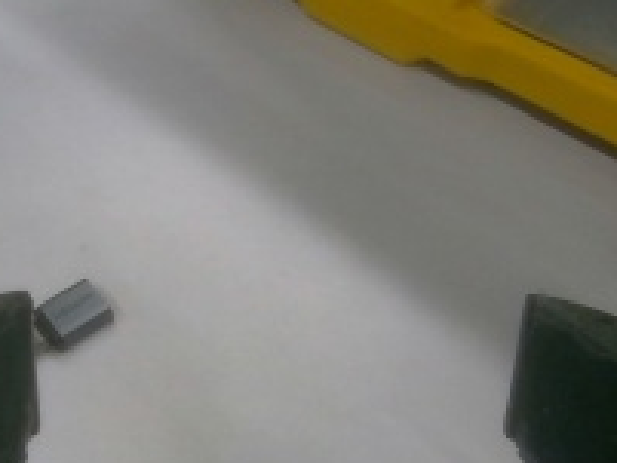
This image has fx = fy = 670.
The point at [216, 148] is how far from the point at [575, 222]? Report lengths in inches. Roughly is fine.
5

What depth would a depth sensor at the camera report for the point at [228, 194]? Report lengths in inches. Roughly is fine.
9

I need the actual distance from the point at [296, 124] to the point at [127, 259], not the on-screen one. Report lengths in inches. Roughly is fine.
3

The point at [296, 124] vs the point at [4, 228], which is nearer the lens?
point at [4, 228]

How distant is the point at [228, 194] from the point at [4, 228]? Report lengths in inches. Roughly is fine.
3

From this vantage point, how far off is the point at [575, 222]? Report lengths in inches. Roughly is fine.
9

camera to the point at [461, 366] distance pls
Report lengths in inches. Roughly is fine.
7

